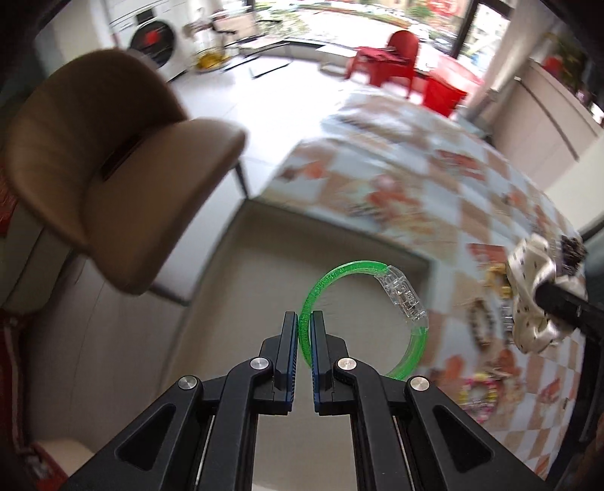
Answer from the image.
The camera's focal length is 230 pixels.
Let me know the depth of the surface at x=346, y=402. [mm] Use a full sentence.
From the lens, the surface at x=346, y=402 is about 66 millimeters away.
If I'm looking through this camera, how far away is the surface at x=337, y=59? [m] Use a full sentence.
The range from the camera to the surface at x=337, y=59 is 1.345 meters.
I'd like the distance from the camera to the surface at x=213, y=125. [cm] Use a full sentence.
The distance from the camera to the surface at x=213, y=125 is 50.2 centimeters.
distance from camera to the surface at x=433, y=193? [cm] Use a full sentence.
Seen from the camera, the surface at x=433, y=193 lies at a depth of 29.3 centimeters.
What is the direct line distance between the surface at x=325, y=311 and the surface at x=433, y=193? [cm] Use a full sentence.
Going straight from the surface at x=325, y=311 to the surface at x=433, y=193 covers 23.4 centimeters.
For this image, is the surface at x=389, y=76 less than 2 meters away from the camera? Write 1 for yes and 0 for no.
1
